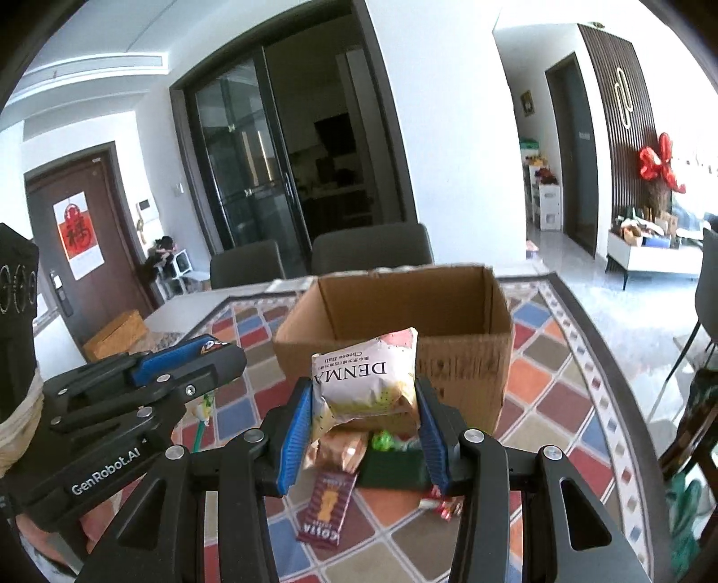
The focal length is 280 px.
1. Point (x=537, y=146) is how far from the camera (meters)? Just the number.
2.812
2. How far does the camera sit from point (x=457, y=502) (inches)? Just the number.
8.0
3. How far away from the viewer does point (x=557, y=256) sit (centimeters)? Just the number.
224.0
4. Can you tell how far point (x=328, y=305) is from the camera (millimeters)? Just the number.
396
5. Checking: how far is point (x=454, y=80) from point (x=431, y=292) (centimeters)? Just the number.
130.1
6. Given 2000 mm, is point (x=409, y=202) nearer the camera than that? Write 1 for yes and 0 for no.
1
